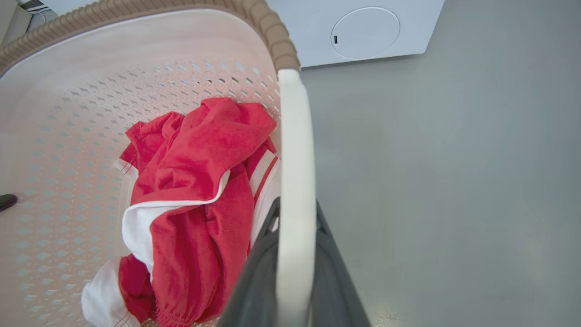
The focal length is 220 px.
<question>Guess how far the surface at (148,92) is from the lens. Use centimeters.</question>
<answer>around 17.0 centimeters</answer>
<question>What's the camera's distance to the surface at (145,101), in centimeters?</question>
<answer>around 18.0 centimeters</answer>
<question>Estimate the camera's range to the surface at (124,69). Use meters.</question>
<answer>around 0.147 meters</answer>
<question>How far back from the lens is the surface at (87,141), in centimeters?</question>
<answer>around 19.4 centimeters</answer>
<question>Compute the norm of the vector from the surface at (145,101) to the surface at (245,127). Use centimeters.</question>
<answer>around 9.6 centimeters</answer>
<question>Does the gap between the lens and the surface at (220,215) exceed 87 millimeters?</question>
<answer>yep</answer>
